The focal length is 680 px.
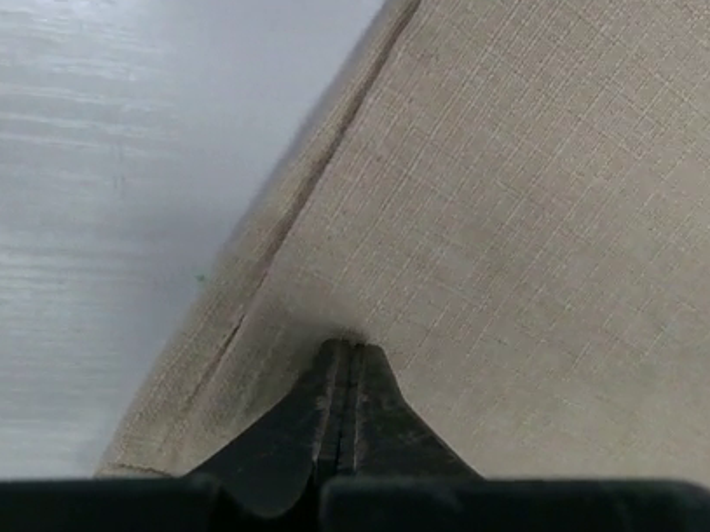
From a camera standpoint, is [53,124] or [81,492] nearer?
[81,492]

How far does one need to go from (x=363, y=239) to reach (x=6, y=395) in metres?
0.081

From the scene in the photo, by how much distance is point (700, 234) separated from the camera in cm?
15.3

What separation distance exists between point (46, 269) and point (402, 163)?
0.073m

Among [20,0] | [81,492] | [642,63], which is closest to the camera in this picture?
[81,492]

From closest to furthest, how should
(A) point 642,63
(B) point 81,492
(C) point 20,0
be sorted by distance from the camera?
1. (B) point 81,492
2. (C) point 20,0
3. (A) point 642,63

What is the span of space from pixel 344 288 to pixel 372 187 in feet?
0.074

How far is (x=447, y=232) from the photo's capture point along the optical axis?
0.473 ft

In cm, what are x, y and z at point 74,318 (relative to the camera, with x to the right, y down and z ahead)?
(-5.7, 1.1, 13.9)

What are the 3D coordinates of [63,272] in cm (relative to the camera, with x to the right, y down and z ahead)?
(-5.7, 0.1, 13.5)

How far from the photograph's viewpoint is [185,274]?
13.9 centimetres

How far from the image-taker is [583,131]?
14.0cm

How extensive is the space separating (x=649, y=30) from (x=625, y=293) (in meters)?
0.058

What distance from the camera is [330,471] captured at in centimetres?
8.0

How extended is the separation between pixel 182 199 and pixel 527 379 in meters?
0.089

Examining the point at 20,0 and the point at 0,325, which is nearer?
the point at 20,0

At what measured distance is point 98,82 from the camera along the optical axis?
123 mm

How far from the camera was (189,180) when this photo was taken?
0.132 m

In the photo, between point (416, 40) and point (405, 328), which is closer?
point (416, 40)

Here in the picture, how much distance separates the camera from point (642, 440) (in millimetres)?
173

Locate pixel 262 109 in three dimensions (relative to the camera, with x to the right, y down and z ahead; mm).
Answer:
(-17, -29, 129)

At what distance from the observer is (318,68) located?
12.7cm

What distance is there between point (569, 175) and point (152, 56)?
0.281 feet
